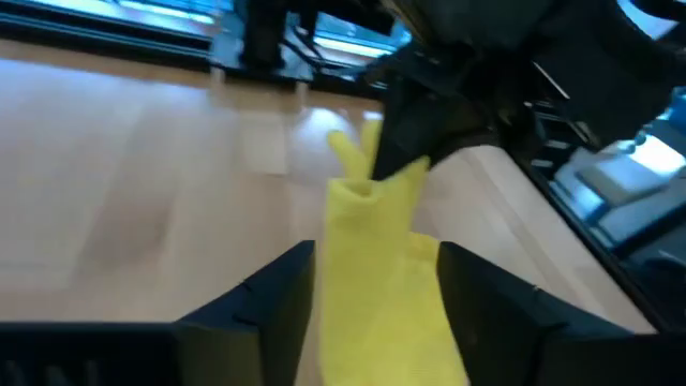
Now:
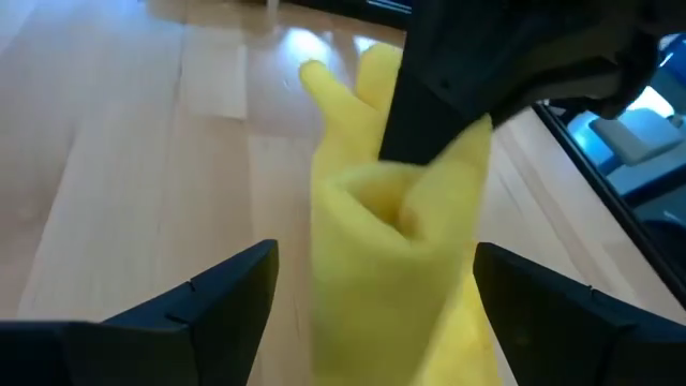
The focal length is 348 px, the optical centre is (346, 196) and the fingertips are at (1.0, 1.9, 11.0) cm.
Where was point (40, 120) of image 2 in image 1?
[151, 180]
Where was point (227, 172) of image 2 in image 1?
[275, 211]
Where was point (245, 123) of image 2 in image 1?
[286, 178]
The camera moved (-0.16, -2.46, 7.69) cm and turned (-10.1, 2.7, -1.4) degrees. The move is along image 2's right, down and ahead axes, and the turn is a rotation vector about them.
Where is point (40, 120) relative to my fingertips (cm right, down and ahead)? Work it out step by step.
In image 1: (151, 180)
Lens distortion: small
Corrected for the turn = (151, 180) rotated by (10.1, -2.7, 1.4) degrees = (125, 111)
Parallax in x = 125 - 40 = 85 px
Pixels from centre = 125 - 346 = -221 px
Depth = (focal length * move right - pixels from centre * move ahead) / parallax = (348 * (-0.16) - (-221) * 7.69) / 85 = (-55.68 - (-1699.49)) / 85 = 1643.81 / 85 = 19.3 cm
Right of the camera ~ -17.2 cm
Down from the camera ~ -4.2 cm
Offset = (right, down, depth) - fingertips = (-17.2, -4.2, 19.3) - (1.0, 1.9, 11.0) = (-18.2, -6.1, 8.3) cm
Would closing now pinch that exact spot? no
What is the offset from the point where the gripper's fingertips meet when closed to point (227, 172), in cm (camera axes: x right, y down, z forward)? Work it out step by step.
In image 1: (275, 211)
Lens distortion: small
Corrected for the turn = (275, 211) rotated by (10.1, -2.7, 1.4) degrees = (257, 147)
Parallax in x = 257 - 227 = 30 px
Pixels from centre = 257 - 346 = -89 px
Depth = (focal length * move right - pixels from centre * move ahead) / parallax = (348 * (-0.16) - (-89) * 7.69) / 30 = (-55.68 - (-684.41)) / 30 = 628.73 / 30 = 21.0 cm
Right of the camera = (x - centre x) * depth / focal length = (227 - 346) * 21.0 / 348 = -7.2 cm
Down from the camera = (y - centre y) * depth / focal length = (172 - 196) * 21.0 / 348 = -1.4 cm
Offset = (right, down, depth) - fingertips = (-7.2, -1.4, 21.0) - (1.0, 1.9, 11.0) = (-8.2, -3.3, 10.0) cm
Would closing now pinch that exact spot? no
